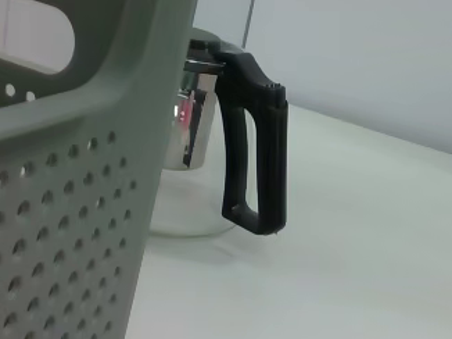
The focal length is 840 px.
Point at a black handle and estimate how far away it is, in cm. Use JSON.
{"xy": [244, 89], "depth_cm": 48.9}
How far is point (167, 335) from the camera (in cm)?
41.8
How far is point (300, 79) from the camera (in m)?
0.913
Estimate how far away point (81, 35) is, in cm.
32.2
